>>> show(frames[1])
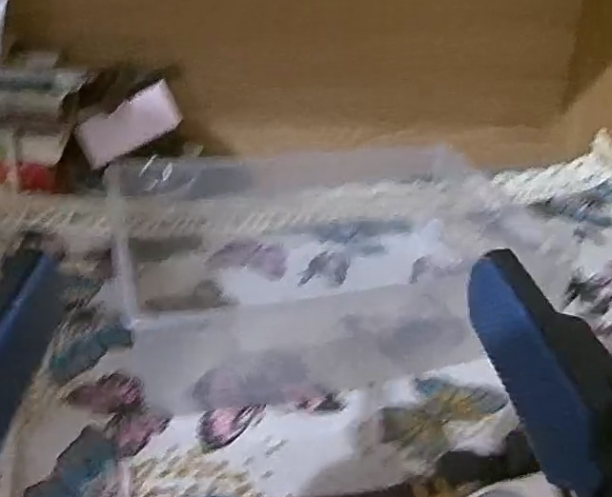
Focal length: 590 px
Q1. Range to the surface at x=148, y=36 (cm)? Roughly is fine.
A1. The surface at x=148, y=36 sits about 44 centimetres away.

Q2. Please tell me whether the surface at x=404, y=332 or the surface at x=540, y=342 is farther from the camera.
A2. The surface at x=404, y=332 is farther.

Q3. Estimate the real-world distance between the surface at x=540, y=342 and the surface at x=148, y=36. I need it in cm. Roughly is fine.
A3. Roughly 43 centimetres in a straight line.

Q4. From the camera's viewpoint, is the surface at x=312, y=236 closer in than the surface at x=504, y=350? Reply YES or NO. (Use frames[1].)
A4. NO.

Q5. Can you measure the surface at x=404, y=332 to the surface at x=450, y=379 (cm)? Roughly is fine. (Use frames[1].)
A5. I'd say 5 centimetres.

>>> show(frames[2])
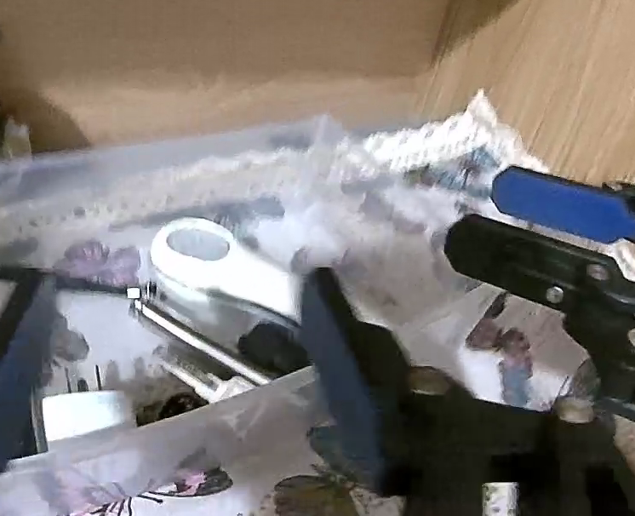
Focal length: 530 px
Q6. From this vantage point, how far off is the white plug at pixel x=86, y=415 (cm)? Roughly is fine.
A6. It's roughly 18 centimetres from the lens.

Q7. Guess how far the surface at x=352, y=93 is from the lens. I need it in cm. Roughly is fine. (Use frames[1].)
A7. Maybe 53 centimetres.

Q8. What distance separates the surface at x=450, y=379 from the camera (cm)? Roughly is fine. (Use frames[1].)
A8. Roughly 34 centimetres.

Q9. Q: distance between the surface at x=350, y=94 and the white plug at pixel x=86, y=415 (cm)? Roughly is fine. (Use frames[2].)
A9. The distance is about 40 centimetres.

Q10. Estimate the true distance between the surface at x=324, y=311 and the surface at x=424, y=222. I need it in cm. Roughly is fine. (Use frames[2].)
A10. About 31 centimetres, straight-line.

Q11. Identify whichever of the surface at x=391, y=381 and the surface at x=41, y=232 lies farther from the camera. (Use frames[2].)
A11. Looks like the surface at x=41, y=232.

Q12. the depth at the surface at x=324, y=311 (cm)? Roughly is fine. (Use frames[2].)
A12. Estimated at 11 centimetres.

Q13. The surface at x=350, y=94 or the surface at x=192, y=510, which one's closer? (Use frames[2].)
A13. The surface at x=192, y=510, I think.

